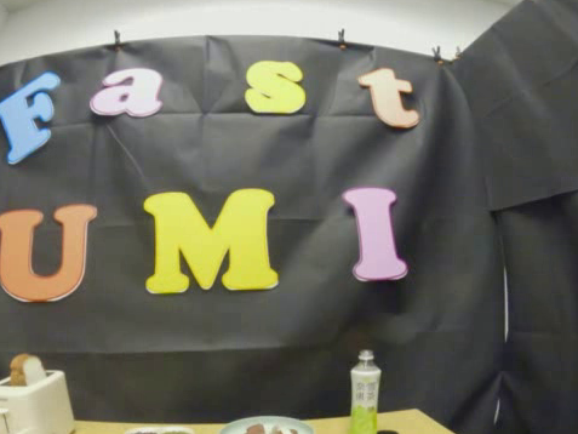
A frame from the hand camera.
Can you tell how far pixel (86, 253) is from the camera? [m]
=> 0.91 m
Depth of pixel (391, 255) from the viewer? [m]
=> 1.07 m
I want the one farther from the camera, pixel (229, 400) or pixel (179, 140).
=> pixel (179, 140)
Of pixel (304, 277) and pixel (424, 154), which sits deeper in the scene?
=> pixel (424, 154)
How far from the camera would you say pixel (494, 106) is? [m]
=> 1.13 m
